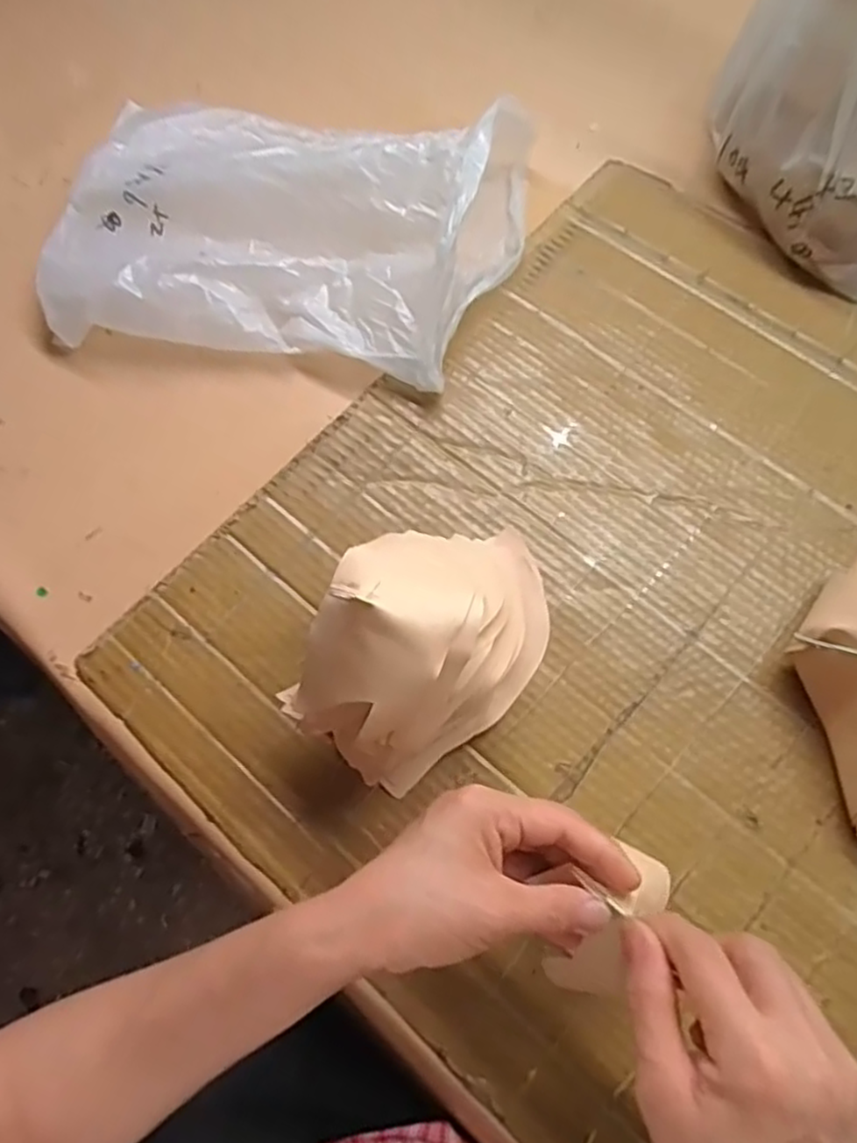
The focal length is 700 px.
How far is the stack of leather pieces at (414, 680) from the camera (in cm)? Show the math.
Endpoints: (518, 535), (335, 748)
Physical size ≈ 15.8 cm
Size in the image = √((518 - 335)² + (748 - 535)²) = 281 px
Depth = focal length · physical size / size in the image = 700 · 15.8 / 281 = 39.4 cm
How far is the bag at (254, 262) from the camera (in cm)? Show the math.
Endpoints: (42, 246), (524, 243)
Physical size ≈ 37.2 cm
Size in the image = √((524 - 42)² + (246 - 243)²) = 482 px
Depth = focal length · physical size / size in the image = 700 · 37.2 / 482 = 54.0 cm
